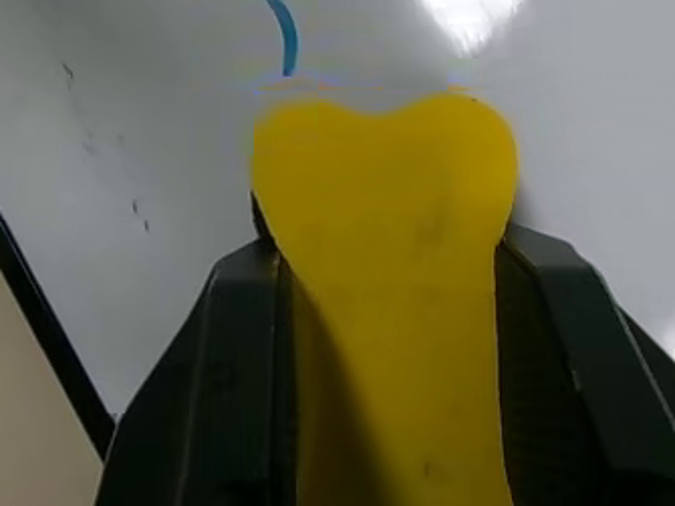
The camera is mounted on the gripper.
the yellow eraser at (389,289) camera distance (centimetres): 8.9
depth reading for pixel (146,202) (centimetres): 12.0
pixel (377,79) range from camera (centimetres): 11.8
